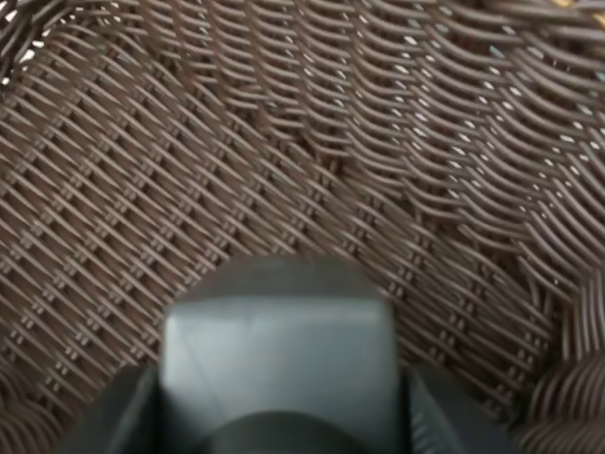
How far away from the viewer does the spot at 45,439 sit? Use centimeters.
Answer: About 23.9 cm.
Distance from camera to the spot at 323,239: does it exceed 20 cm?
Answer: Yes.
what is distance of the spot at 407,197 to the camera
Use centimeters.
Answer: About 26.1 cm.
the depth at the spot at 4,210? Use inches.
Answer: About 11.2 in.
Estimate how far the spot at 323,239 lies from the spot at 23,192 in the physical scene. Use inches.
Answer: About 4.5 in.
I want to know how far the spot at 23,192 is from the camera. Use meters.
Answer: About 0.285 m.
